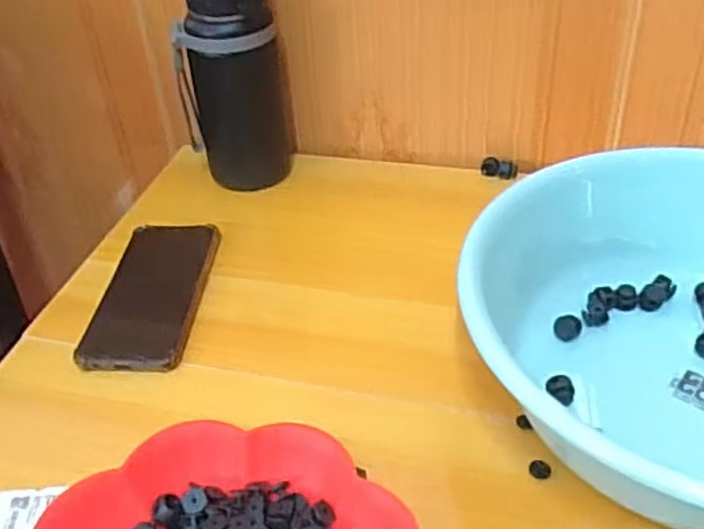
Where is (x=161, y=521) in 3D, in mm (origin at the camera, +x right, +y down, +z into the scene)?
(-106, 143, 419)

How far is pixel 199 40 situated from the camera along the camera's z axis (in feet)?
2.12

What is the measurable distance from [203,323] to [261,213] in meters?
0.16

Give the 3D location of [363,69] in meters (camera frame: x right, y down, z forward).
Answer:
(0.011, -0.186, 0.708)

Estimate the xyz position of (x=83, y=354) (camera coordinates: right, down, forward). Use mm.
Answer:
(-199, 66, 549)

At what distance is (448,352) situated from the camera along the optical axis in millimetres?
529

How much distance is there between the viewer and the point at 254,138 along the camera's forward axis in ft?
2.29

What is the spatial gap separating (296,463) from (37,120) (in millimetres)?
631

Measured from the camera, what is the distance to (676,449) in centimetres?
47.0

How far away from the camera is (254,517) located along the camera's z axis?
41.1 centimetres

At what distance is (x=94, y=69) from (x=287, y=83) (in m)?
0.23

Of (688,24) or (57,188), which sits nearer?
(688,24)

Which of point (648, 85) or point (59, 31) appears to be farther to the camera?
point (59, 31)

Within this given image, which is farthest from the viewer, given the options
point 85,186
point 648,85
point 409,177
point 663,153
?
point 85,186

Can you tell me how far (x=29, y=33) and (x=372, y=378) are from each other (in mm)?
564

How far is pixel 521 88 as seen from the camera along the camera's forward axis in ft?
2.23

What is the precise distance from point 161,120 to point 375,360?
0.43 meters

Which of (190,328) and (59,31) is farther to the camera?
(59,31)

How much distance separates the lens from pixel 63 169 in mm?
922

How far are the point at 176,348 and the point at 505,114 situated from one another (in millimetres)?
371

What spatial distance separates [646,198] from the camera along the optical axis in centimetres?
49.8

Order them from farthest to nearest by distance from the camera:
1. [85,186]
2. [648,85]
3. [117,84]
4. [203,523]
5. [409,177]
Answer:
1. [85,186]
2. [117,84]
3. [409,177]
4. [648,85]
5. [203,523]

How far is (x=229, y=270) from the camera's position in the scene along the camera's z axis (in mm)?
621
